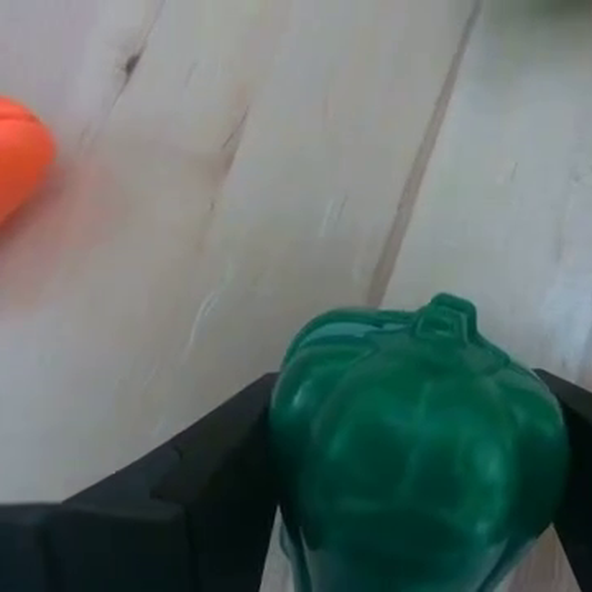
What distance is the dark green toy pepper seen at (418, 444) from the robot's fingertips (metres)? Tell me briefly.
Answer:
Estimated at 0.039m.
